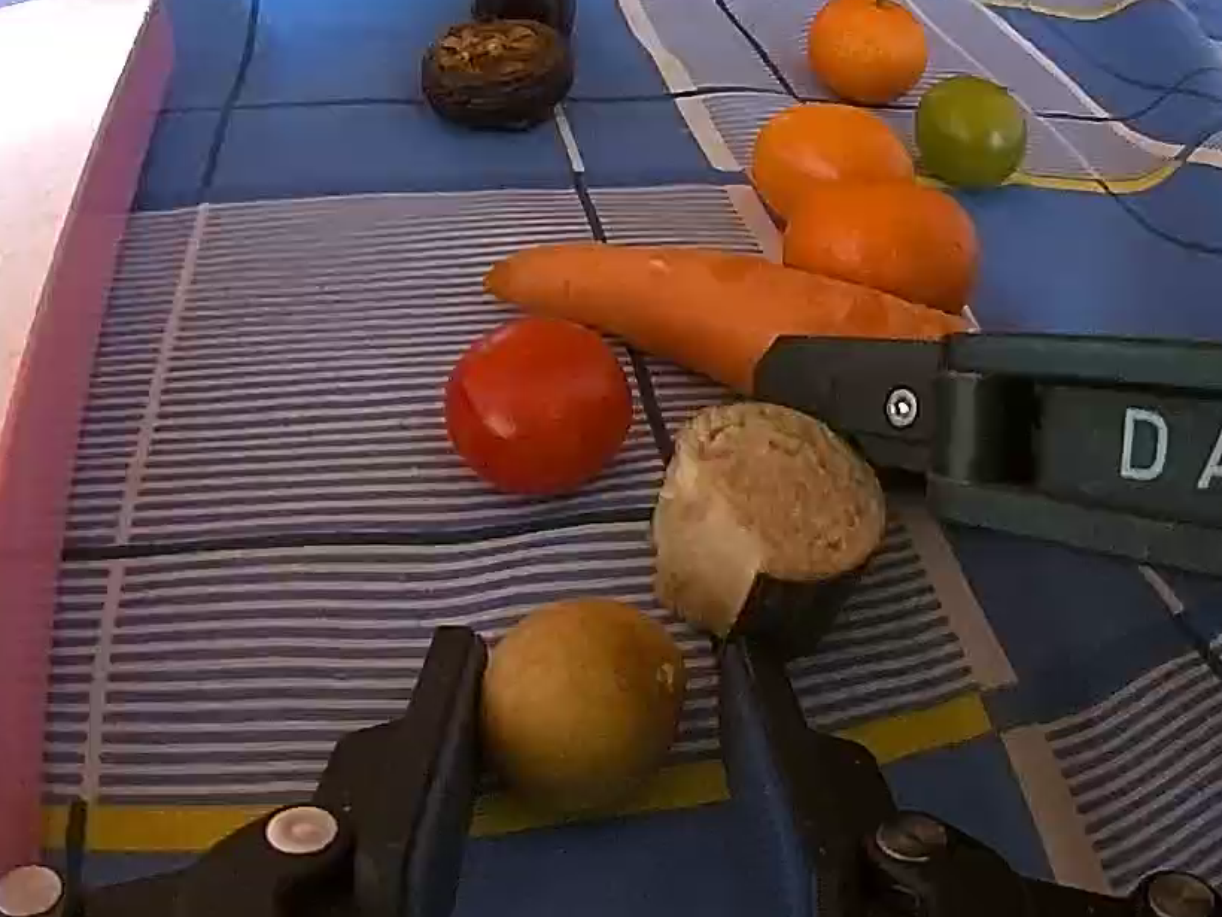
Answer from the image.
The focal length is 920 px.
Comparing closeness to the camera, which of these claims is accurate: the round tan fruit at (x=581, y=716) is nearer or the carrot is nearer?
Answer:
The round tan fruit is nearer
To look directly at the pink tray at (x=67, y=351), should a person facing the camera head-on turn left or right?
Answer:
Right
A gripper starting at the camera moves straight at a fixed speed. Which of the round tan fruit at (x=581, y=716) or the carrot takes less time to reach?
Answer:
The round tan fruit
